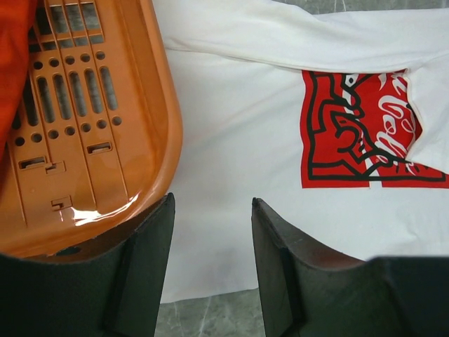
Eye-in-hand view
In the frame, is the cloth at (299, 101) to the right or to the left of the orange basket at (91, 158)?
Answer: Right.
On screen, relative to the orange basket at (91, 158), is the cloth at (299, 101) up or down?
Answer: Up.
